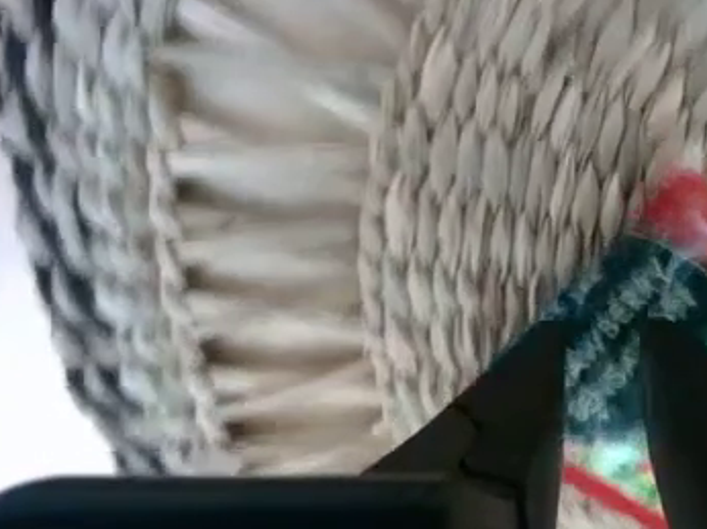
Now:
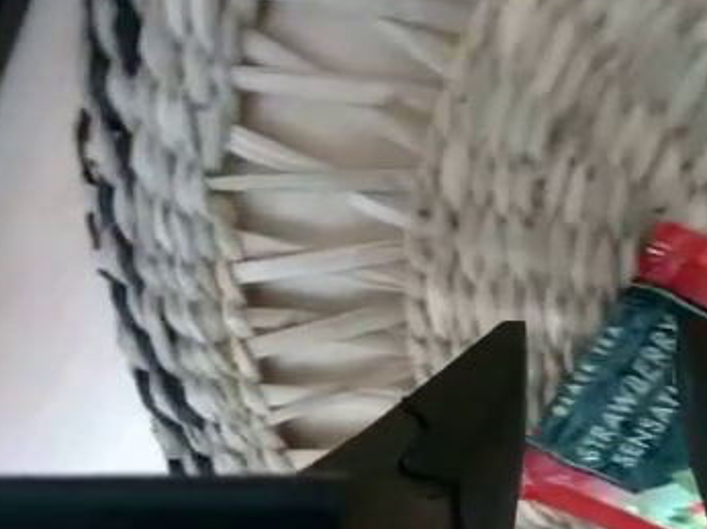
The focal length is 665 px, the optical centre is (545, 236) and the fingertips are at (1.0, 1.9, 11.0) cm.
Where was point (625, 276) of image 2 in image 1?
[606, 211]
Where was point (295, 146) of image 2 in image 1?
[255, 24]
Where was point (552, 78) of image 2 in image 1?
out of view
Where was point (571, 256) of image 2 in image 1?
[551, 184]
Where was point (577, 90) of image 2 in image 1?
out of view
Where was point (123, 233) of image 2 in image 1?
[35, 104]
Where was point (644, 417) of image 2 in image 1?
[610, 365]
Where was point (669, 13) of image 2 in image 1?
out of view
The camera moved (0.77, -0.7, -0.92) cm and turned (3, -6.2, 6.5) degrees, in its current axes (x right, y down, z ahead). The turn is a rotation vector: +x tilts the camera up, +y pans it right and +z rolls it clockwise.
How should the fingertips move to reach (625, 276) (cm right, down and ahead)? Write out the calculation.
Match in image 1: (606, 211)
Lens distortion: small
Without the rotation = (606, 211) rotated by (-3, 6.2, -6.5) degrees = (678, 235)
Disparity in x = 678 − 625 = 53 px
Pixels from centre = 678 − 545 = 133 px
Depth = (focal length × move right − pixels from centre × move ahead) / disparity = (665 × 0.77 − 133 × (-0.92)) / 53 = (512.05 − (-122.36)) / 53 = 634.41 / 53 = 12.0 cm
Right of the camera = (x − centre x) × depth / focal length = (625 − 545) × 12.0 / 665 = 1.4 cm
Down from the camera = (y − centre y) × depth / focal length = (276 − 236) × 12.0 / 665 = 0.7 cm
Offset = (right, down, depth) − fingertips = (1.4, 0.7, 12.0) − (1.0, 1.9, 11.0) = (0.4, -1.2, 1.0) cm
If I closed now, would that point be between the fingertips? maybe
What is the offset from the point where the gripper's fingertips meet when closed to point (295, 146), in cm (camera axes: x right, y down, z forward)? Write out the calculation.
Match in image 1: (255, 24)
Lens distortion: small
Without the rotation = (255, 24) rotated by (-3, 6.2, -6.5) degrees = (322, 98)
Disparity in y = 98 − 146 = -48 px
Pixels from centre = 98 − 236 = -138 px
Depth = (focal length × move down − pixels from centre × move ahead) / disparity = (665 × (-0.7) − (-138) × (-0.92)) / (-48) = (-465.5 − 126.96) / (-48) = -592.46 / (-48) = 12.3 cm
Right of the camera = (x − centre x) × depth / focal length = (295 − 545) × 12.3 / 665 = -4.6 cm
Down from the camera = (y − centre y) × depth / focal length = (146 − 236) × 12.3 / 665 = -1.7 cm
Offset = (right, down, depth) − fingertips = (-4.6, -1.7, 12.3) − (1.0, 1.9, 11.0) = (-5.6, -3.6, 1.3) cm
If I closed now, would that point be between the fingertips? no
